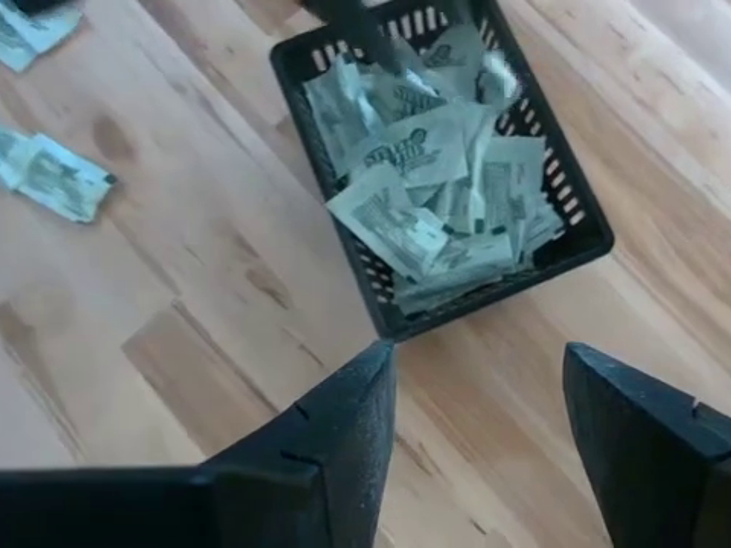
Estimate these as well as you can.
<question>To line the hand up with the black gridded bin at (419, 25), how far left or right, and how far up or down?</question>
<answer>0.022 m left, 0.087 m up</answer>
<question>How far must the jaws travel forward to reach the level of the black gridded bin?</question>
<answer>About 0.191 m</answer>
